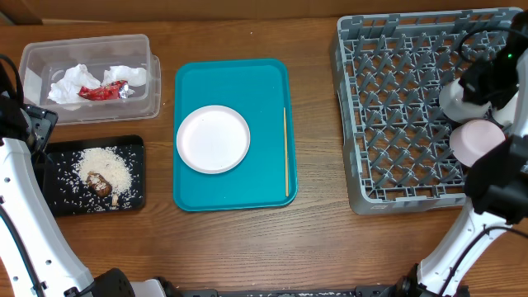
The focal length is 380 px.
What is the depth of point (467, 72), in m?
0.749
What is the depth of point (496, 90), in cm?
71.8
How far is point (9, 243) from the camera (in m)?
0.369
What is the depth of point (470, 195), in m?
0.561
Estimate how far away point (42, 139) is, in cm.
56.8
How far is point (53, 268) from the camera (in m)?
0.373
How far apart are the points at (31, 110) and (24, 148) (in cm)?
20.6
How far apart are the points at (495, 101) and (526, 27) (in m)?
0.183
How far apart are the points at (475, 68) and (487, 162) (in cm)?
29.5
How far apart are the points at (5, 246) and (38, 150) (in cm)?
23.6
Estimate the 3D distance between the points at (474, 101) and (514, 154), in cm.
31.9
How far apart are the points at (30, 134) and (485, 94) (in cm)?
78.4
